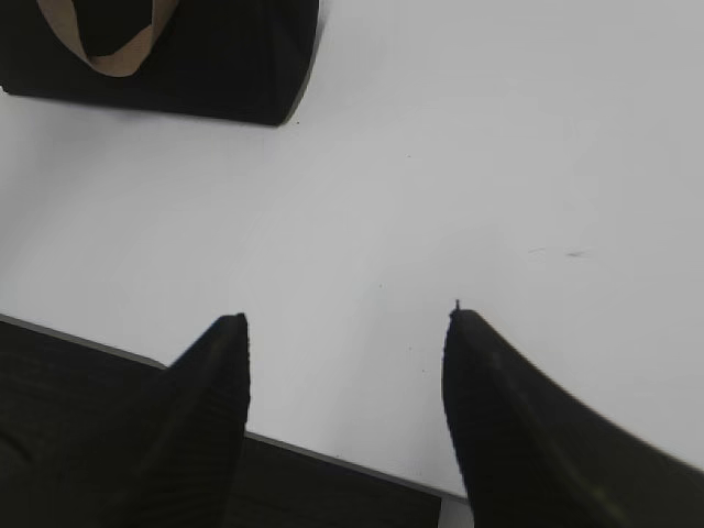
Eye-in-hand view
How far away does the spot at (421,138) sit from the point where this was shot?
43.3 cm
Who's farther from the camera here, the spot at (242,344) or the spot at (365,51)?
the spot at (365,51)
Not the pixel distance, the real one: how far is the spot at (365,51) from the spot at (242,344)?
43.0 cm
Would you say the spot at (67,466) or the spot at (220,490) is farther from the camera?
the spot at (220,490)
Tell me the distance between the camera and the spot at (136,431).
7.5 cm
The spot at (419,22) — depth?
51.4 cm
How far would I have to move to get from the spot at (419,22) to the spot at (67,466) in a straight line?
51.5 cm
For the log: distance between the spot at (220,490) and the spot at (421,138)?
36.8 cm
